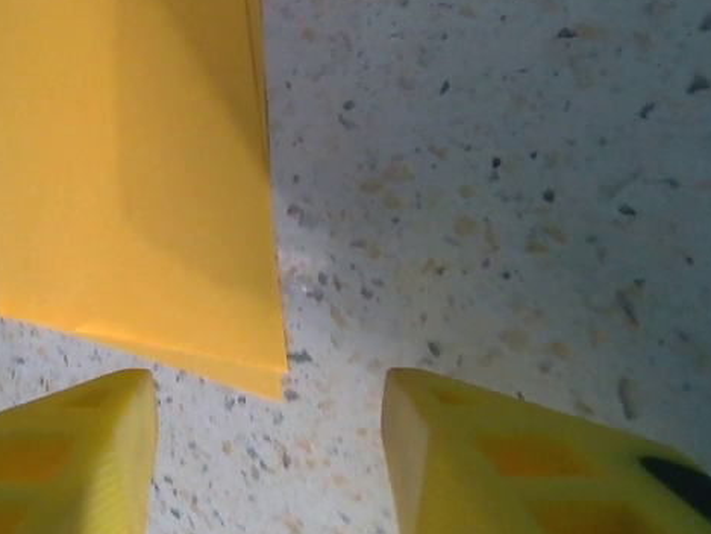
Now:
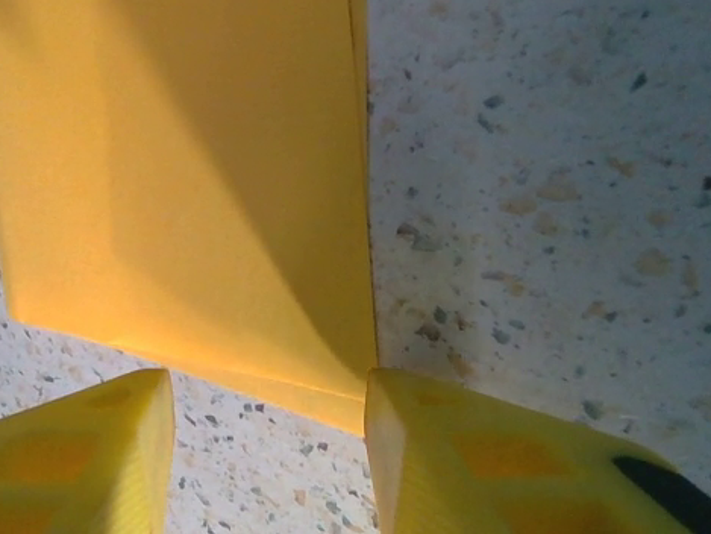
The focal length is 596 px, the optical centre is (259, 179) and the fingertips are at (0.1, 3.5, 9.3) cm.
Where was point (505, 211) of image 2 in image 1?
[362, 191]
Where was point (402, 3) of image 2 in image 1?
[282, 29]
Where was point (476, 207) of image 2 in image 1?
[342, 188]
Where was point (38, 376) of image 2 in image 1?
[11, 359]
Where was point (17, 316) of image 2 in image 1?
out of view
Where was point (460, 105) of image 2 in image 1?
[326, 108]
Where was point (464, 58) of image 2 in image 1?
[327, 71]
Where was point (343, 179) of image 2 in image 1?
[246, 170]
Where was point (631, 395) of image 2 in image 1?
[459, 333]
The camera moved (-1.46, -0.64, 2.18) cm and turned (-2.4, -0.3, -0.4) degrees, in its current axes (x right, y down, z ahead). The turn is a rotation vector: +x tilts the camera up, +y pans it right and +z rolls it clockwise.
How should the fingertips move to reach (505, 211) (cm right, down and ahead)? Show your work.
Same point in image 1: (362, 191)
Lens distortion: small
Without the rotation = (362, 191) rotated by (2.4, 0.3, 0.4) degrees = (365, 167)
Disparity in x = 365 - 505 = -140 px
Pixels from centre = 365 - 259 = 106 px
Depth = (focal length * move right - pixels from centre * move ahead) / disparity = (596 * (-1.46) - 106 * 2.18) / (-140) = (-870.16 - 231.08) / (-140) = -1101.24 / (-140) = 7.9 cm
Right of the camera = (x - centre x) * depth / focal length = (505 - 259) * 7.9 / 596 = 3.3 cm
Down from the camera = (y - centre y) * depth / focal length = (211 - 179) * 7.9 / 596 = 0.4 cm
Offset = (right, down, depth) - fingertips = (3.3, 0.4, 7.9) - (0.1, 3.5, 9.3) = (3.2, -3.1, -1.4) cm
Would the fingertips close on that exact spot? no
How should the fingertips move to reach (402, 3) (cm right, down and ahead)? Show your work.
Same point in image 1: (282, 29)
Lens distortion: small
Without the rotation = (282, 29) rotated by (2.4, 0.3, 0.4) degrees = (287, 2)
Disparity in x = 287 - 402 = -115 px
Pixels from centre = 287 - 259 = 28 px
Depth = (focal length * move right - pixels from centre * move ahead) / disparity = (596 * (-1.46) - 28 * 2.18) / (-115) = (-870.16 - 61.04) / (-115) = -931.2 / (-115) = 8.1 cm
Right of the camera = (x - centre x) * depth / focal length = (402 - 259) * 8.1 / 596 = 1.9 cm
Down from the camera = (y - centre y) * depth / focal length = (3 - 179) * 8.1 / 596 = -2.4 cm
Offset = (right, down, depth) - fingertips = (1.9, -2.4, 8.1) - (0.1, 3.5, 9.3) = (1.8, -5.9, -1.2) cm
Would the fingertips close on that exact spot? no
